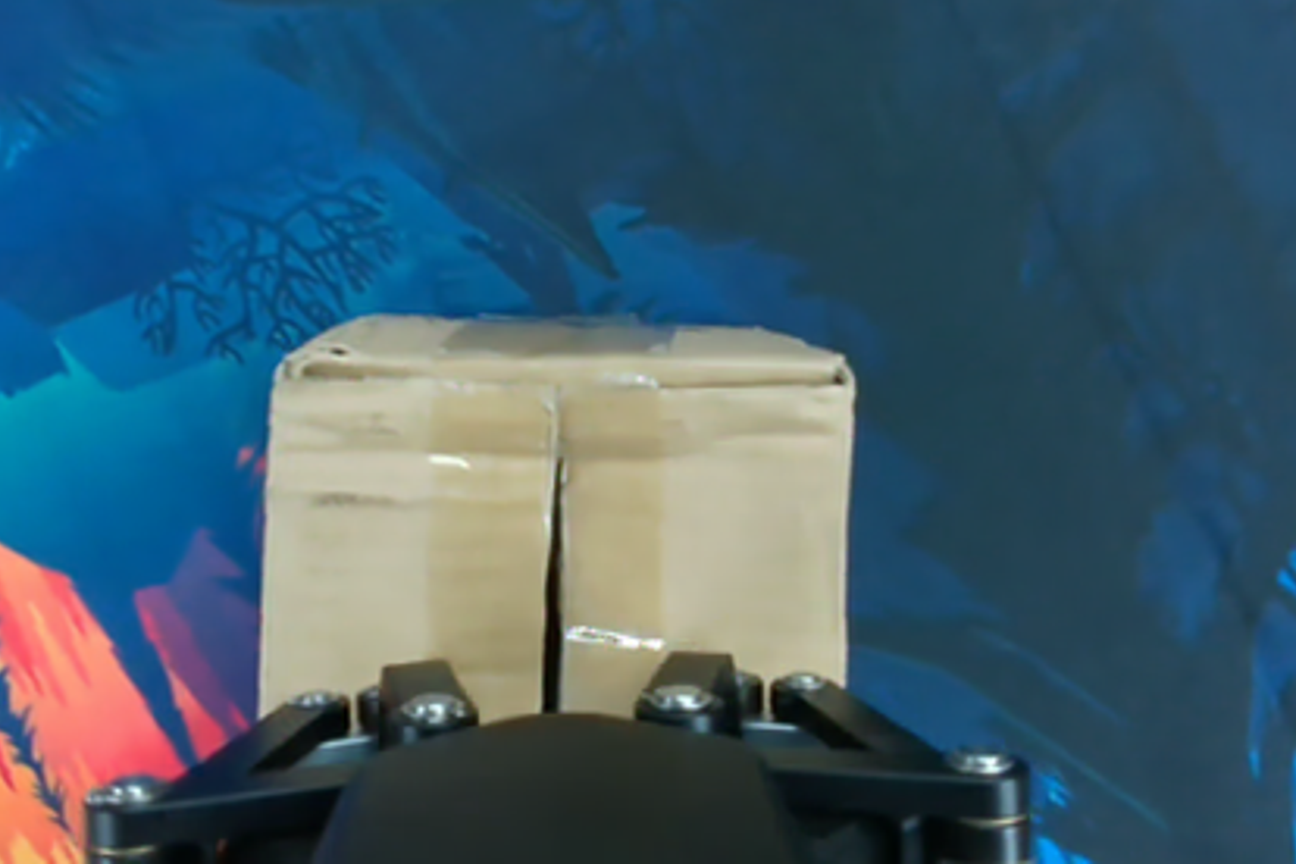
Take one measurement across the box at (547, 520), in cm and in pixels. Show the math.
True size ~ 9.4 cm
Endpoints: (268, 511), (844, 531)
Apparent size = sqrt((844 - 268)**2 + (531 - 511)**2) = 576 px
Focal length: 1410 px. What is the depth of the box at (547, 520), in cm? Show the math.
Depth = focal length * true size / apparent size = 1410 * 9.4 / 576 = 23.0 cm
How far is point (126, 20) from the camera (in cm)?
40.1
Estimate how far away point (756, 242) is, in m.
0.401
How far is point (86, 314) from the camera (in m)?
0.403
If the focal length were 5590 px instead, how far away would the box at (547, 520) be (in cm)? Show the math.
Depth = focal length * true size / apparent size = 5590 * 9.4 / 576 = 91.2 cm
